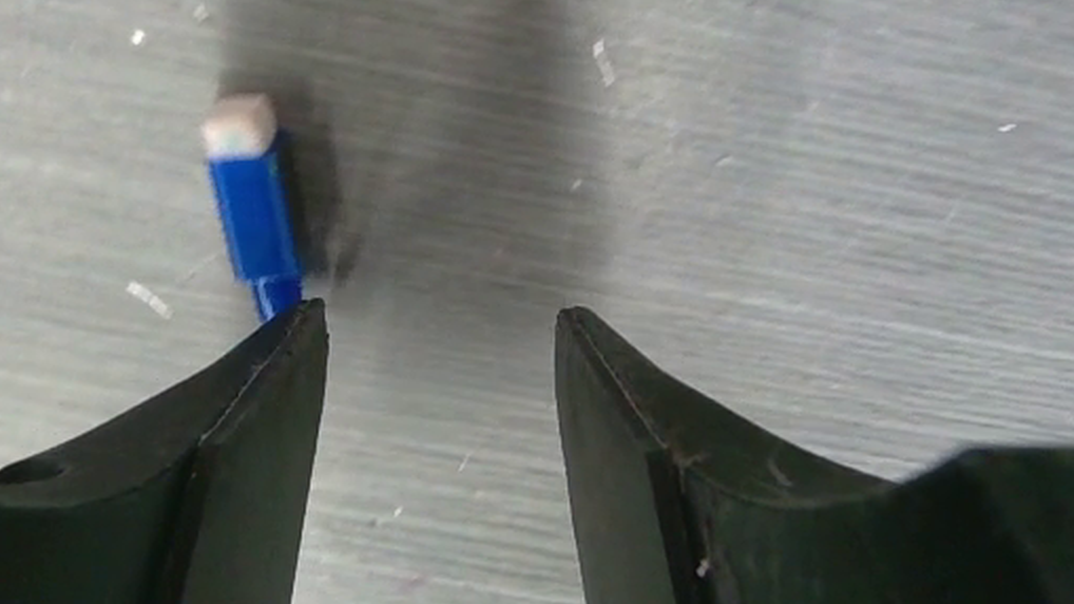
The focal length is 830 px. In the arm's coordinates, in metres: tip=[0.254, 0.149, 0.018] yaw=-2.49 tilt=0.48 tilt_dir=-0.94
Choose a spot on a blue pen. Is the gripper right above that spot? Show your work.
Blue pen: at (239, 127)
Going straight down, the gripper lands at: (438, 295)
Gap right in the image ≈ -0.032 m
Gap up in the image ≈ 0.036 m
Image right, in the arm's axes = (cos(yaw), sin(yaw)) = (cos(-2.49), sin(-2.49)) = (-0.795, -0.606)
Image up, in the arm's axes = (-sin(yaw), cos(yaw)) = (0.606, -0.795)
Move = gap right * image right + gap up * image up = -0.032 * (-0.795, -0.606) + 0.036 * (0.606, -0.795) = (0.047, -0.009) m
Goal = tip + move = (0.254, 0.149) + (0.047, -0.009) = (0.301, 0.140) m
Distance to move = sqrt(0.047^2 + (-0.009)^2) = 0.048 m
Lined up (within 0.02 m)? 0.048 >= 0.02, so no
